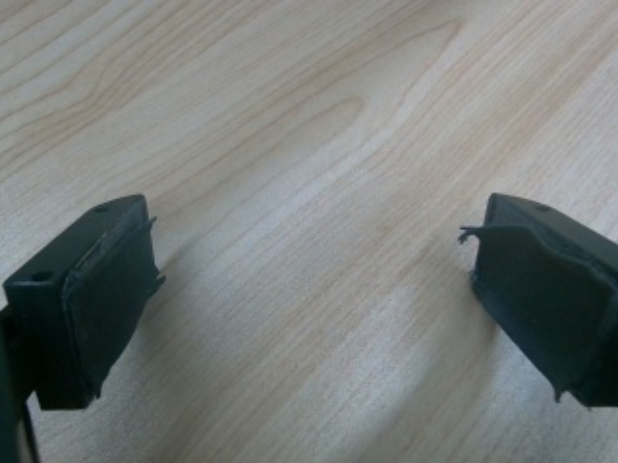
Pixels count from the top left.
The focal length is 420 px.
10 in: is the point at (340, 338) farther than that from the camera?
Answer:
No
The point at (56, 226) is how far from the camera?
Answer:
Approx. 10.6 cm
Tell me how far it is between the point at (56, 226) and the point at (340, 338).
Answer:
Approx. 7.8 cm
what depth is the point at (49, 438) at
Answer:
Approx. 8.7 cm
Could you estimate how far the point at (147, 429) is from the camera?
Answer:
Approx. 8.9 cm
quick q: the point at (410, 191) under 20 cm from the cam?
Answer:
Yes
